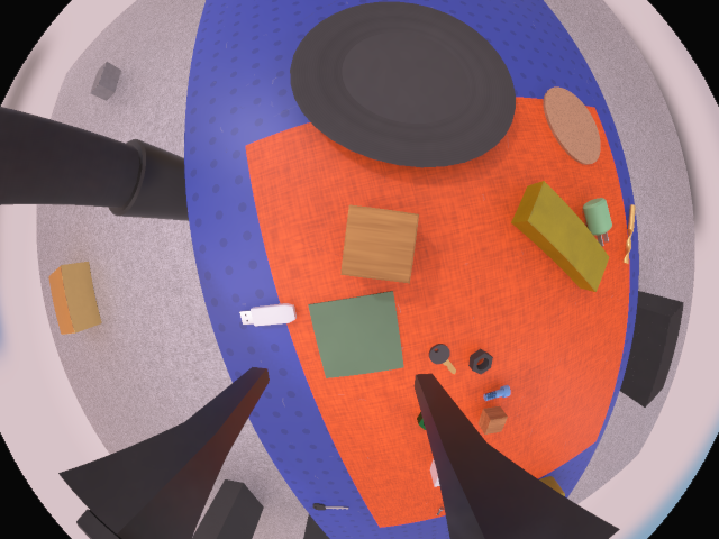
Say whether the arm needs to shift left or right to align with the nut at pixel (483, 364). Right
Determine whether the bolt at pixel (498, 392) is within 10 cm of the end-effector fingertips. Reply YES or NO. NO
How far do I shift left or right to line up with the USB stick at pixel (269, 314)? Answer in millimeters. Left 68 mm
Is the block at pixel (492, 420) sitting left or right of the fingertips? Right
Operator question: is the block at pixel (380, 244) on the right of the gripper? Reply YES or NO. YES
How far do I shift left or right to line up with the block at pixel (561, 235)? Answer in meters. Right 0.177 m
